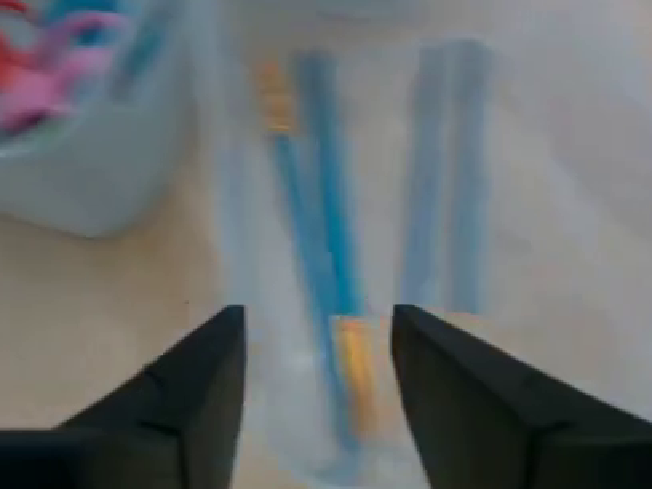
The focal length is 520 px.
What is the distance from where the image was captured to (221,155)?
228mm

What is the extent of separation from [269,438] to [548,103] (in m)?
0.18

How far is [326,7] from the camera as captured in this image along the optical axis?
26.0 centimetres

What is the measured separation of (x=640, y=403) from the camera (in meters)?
0.19

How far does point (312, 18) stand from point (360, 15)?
0.02 meters

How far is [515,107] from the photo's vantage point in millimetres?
234

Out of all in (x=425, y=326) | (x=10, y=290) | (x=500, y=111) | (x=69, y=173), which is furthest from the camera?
(x=500, y=111)

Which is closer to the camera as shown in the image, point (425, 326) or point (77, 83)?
point (425, 326)

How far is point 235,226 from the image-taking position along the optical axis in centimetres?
21.5

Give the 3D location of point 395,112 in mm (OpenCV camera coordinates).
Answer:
(30, -59, 234)

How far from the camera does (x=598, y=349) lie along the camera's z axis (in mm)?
194

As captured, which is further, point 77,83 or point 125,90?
point 77,83

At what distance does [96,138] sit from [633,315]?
198 millimetres

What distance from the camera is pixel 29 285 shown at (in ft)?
0.68

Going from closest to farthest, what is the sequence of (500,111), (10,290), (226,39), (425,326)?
1. (425,326)
2. (10,290)
3. (500,111)
4. (226,39)

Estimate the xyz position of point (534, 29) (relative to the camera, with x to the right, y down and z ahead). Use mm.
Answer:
(96, -100, 250)

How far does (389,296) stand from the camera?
202 mm

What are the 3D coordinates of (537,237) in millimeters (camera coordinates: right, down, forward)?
(81, -3, 210)

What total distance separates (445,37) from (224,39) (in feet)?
0.35

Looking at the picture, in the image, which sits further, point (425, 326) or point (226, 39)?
point (226, 39)

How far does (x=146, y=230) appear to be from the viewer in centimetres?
21.5

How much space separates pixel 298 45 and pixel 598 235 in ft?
0.51

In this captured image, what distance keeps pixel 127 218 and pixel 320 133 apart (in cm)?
9.2
